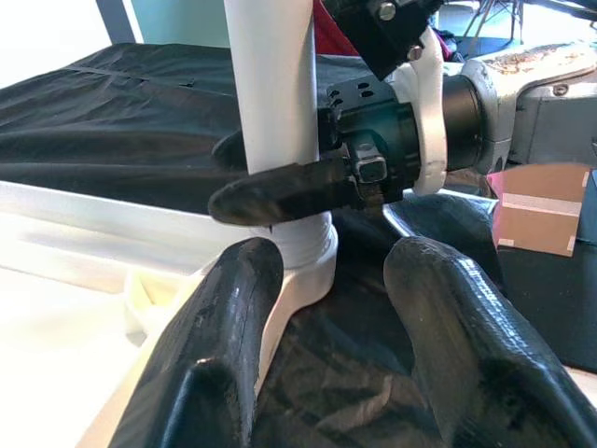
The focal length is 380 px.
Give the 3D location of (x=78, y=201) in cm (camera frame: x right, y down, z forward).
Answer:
(-15.8, -1.6, 25.7)

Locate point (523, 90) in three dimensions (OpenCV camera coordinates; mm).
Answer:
(97, -60, 165)

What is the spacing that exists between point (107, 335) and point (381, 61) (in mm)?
194

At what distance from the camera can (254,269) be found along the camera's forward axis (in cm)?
8.4

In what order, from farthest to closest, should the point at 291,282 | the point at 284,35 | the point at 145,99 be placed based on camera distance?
1. the point at 145,99
2. the point at 291,282
3. the point at 284,35

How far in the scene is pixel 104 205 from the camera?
25.2 centimetres

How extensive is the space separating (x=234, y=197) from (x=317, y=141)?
0.052m

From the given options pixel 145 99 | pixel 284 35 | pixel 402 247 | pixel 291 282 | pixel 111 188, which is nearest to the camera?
pixel 402 247

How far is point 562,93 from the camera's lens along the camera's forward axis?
16.1 centimetres

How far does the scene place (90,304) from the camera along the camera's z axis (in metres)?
0.217

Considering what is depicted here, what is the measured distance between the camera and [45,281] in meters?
0.231

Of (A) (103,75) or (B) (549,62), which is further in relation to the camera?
(A) (103,75)

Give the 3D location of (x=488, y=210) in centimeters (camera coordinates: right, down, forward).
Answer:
(13.8, -1.0, 28.1)

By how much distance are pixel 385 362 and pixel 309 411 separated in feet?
0.155

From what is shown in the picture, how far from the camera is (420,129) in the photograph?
0.169 meters

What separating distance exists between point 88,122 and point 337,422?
38.9 cm

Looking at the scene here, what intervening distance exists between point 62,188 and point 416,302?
316mm

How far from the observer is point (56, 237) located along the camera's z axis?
25.8 cm

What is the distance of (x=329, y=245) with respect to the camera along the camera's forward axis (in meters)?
0.229

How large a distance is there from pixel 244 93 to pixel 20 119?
379mm

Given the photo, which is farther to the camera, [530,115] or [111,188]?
[111,188]

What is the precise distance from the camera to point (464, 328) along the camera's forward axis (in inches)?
2.50

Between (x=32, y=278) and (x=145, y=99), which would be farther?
(x=145, y=99)
